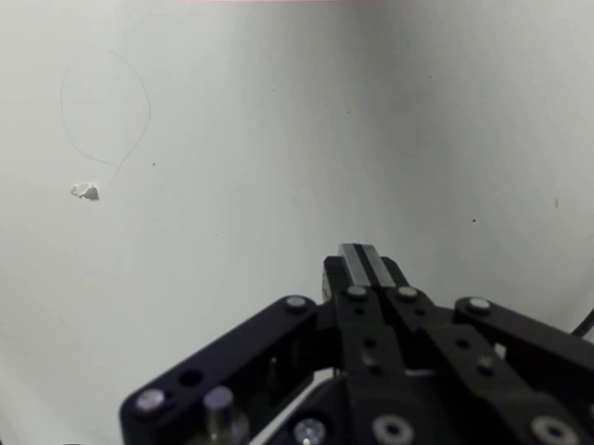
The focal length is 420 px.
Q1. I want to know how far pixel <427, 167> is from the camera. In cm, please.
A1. Roughly 33.3 cm

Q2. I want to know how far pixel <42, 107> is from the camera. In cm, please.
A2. Roughly 35.6 cm

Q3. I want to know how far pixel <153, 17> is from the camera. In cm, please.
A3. Roughly 33.9 cm

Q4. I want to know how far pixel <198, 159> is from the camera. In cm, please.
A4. Roughly 34.9 cm

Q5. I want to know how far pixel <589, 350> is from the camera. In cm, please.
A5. Roughly 10.4 cm

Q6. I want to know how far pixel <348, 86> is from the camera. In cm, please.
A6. Roughly 33.2 cm

